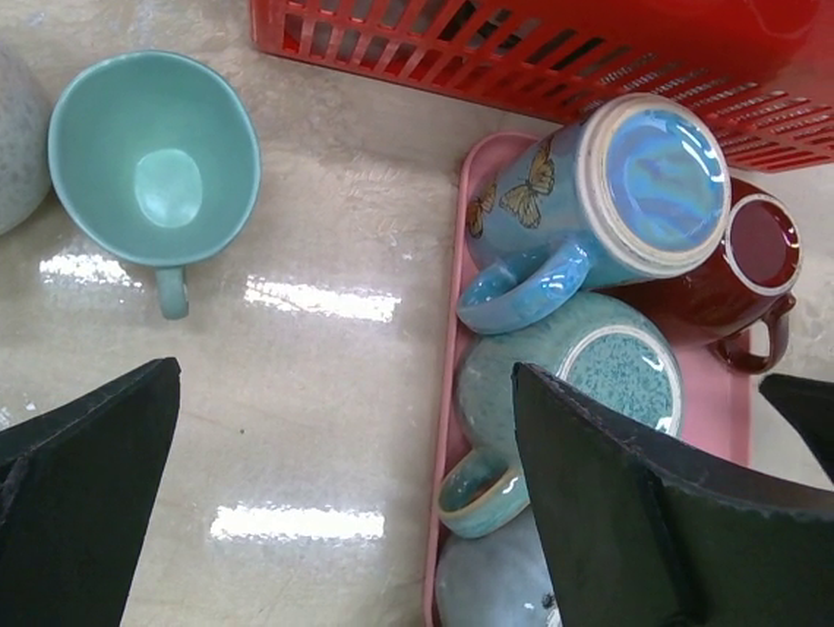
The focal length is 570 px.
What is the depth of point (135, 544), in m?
0.12
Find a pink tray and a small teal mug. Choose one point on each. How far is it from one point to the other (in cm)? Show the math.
Pink tray: at (714, 428), depth ≈ 37.6 cm
Small teal mug: at (152, 144), depth ≈ 28.9 cm
Difference in the image plane ≈ 37.8 cm
Depth difference = 37.6 - 28.9 = 8.7 cm
Distance = sqrt(difference in the image plane^2 + depth difference^2) = sqrt(37.8^2 + 8.7^2) = 38.8 cm
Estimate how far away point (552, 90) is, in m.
0.32
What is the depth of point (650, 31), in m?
0.24
